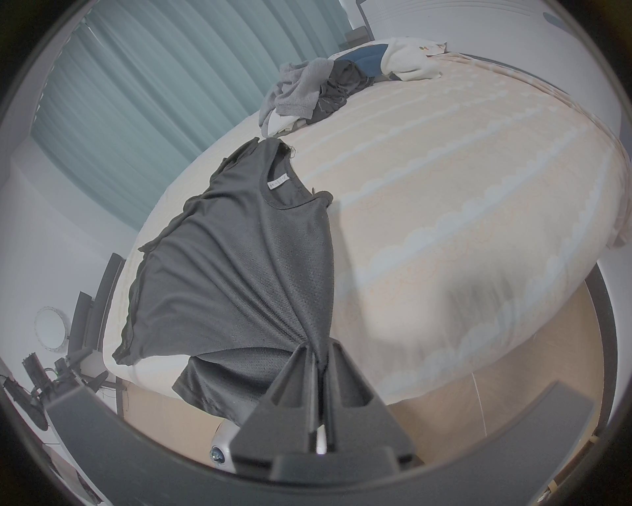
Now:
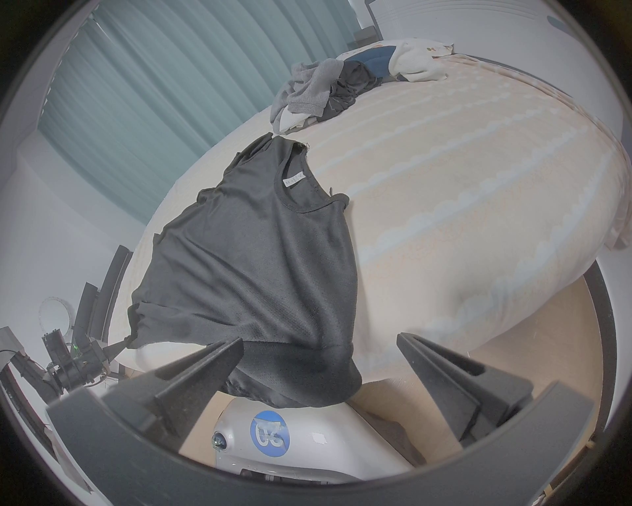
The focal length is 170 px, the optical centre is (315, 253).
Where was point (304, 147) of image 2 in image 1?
[289, 150]
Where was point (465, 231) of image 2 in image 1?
[471, 248]
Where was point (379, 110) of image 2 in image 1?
[372, 110]
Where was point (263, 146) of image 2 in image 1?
[249, 151]
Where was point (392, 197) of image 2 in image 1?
[388, 208]
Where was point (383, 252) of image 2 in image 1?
[379, 275]
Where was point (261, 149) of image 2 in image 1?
[247, 153]
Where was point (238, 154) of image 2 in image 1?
[225, 160]
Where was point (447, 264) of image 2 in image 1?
[451, 288]
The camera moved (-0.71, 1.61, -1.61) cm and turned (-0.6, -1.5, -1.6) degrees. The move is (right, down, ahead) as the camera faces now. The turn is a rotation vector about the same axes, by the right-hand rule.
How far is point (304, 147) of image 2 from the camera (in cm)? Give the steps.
Same point in image 1: (289, 150)
Lens distortion: too large to triangulate
Depth: about 27.3 cm
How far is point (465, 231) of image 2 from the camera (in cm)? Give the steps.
Same point in image 1: (471, 248)
Lens distortion: too large to triangulate
Depth: about 10.5 cm
